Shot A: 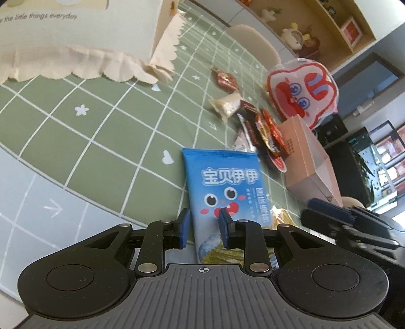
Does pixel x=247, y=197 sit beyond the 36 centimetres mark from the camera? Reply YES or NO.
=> NO
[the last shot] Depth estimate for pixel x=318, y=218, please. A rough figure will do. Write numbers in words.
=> twenty-one centimetres
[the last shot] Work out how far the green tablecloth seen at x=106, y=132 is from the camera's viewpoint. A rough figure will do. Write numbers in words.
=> sixteen centimetres
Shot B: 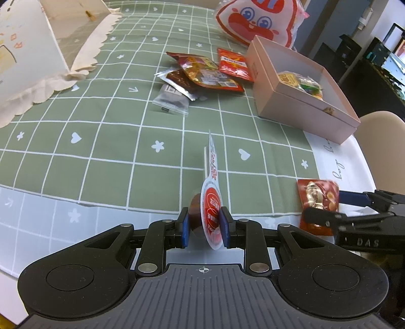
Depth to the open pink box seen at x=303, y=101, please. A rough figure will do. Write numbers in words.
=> twenty-four centimetres
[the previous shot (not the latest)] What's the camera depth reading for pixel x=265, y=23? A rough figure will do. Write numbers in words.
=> one hundred one centimetres
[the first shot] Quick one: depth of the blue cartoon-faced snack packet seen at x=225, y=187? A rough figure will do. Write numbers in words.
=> nineteen centimetres
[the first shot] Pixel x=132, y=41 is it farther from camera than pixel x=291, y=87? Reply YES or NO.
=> NO
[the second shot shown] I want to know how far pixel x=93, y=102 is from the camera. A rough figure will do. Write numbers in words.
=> twenty-one centimetres
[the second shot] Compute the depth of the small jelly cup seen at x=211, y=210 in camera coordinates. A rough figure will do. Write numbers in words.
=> fourteen centimetres
